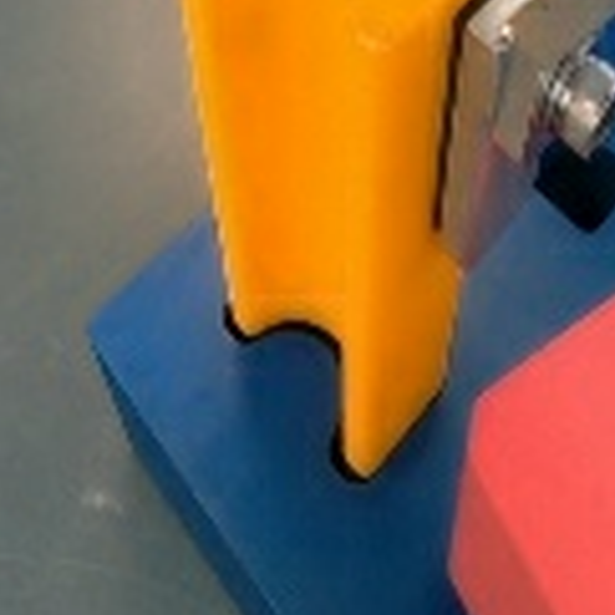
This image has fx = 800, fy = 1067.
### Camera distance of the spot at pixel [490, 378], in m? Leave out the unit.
0.189

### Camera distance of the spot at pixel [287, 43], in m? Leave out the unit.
0.142

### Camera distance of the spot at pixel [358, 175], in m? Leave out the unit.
0.119

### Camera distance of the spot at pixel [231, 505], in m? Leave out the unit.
0.180

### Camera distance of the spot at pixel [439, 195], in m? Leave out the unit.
0.133

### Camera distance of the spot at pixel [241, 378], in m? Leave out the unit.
0.194

